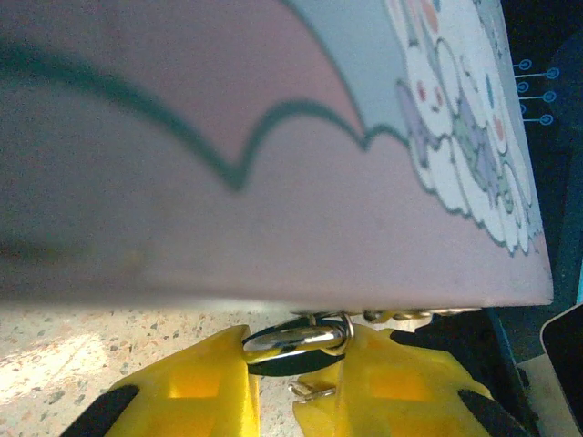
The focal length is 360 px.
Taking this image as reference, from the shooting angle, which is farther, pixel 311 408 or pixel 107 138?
pixel 311 408

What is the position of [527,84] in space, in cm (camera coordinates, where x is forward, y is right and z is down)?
(58.9, 39.7, -22.5)

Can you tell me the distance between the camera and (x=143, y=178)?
30 mm

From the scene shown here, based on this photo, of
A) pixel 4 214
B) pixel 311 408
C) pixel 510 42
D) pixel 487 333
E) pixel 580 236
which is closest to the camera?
pixel 4 214

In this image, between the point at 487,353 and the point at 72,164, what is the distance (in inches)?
6.91

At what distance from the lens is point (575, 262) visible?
0.555 metres

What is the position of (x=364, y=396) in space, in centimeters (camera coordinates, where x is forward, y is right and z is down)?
(6.2, 1.3, 3.1)

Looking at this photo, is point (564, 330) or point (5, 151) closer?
point (5, 151)

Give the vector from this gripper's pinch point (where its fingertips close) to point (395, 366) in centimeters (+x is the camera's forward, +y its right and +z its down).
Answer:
(-2.3, 2.0, -0.5)

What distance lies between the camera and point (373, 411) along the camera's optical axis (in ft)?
0.188

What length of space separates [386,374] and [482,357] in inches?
4.39

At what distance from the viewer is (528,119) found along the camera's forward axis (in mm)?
588

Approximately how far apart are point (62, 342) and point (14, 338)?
0.045ft

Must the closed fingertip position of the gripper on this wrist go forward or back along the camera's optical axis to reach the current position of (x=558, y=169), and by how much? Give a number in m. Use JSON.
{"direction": "forward", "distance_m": 0.473}

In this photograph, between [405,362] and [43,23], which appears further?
[405,362]

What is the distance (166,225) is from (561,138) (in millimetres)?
707

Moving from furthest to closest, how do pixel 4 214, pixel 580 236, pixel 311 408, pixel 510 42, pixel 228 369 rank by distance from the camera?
pixel 510 42
pixel 580 236
pixel 311 408
pixel 228 369
pixel 4 214

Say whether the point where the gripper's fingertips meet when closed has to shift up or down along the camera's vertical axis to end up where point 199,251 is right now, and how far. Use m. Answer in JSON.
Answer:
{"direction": "up", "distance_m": 0.031}

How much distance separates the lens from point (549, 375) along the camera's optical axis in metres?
0.143

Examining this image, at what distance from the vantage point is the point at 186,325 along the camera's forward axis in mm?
151

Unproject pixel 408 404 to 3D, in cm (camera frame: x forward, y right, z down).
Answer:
(5.8, 1.9, 3.1)

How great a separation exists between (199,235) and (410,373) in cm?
5.7

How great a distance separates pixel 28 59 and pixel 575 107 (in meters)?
0.725

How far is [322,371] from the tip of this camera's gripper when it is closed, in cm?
3.2

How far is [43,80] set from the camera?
26 millimetres

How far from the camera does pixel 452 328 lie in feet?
0.565

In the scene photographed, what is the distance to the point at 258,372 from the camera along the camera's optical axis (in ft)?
0.279
